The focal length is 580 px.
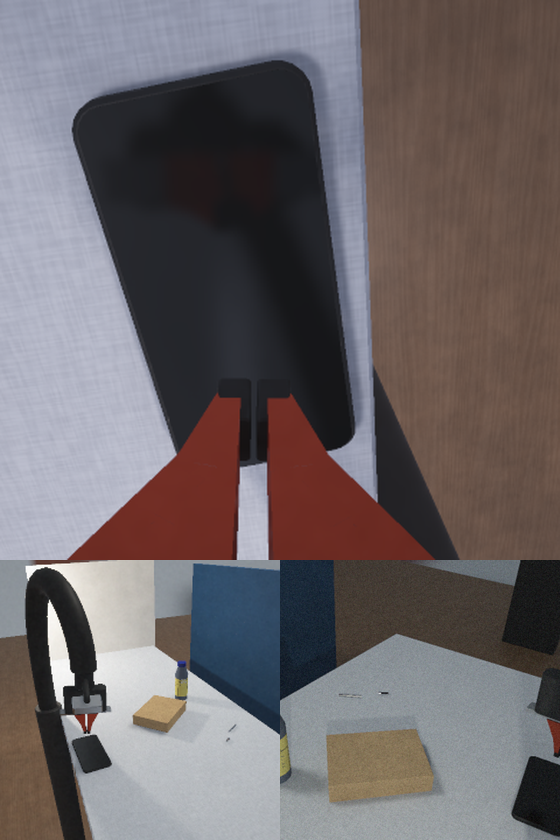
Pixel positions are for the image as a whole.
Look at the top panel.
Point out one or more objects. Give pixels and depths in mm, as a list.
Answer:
- phone (223, 240): 197 mm

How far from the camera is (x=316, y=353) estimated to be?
0.726 feet

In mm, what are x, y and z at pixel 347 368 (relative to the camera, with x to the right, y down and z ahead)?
(26, 34, 227)

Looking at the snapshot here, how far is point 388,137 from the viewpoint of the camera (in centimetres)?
96.7

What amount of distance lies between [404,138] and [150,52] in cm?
84.6

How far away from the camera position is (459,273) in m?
1.09

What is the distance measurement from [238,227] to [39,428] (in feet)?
0.40

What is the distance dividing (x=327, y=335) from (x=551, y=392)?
3.891 ft

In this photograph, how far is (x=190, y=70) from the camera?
0.18 meters

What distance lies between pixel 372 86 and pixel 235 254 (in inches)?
31.58

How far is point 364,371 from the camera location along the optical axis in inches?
9.34

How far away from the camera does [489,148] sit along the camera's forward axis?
3.266 ft

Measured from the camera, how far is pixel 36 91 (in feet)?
0.58

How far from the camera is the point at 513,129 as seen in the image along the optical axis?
3.235 feet

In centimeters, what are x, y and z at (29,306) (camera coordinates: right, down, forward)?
(-9.2, 1.0, 20.8)
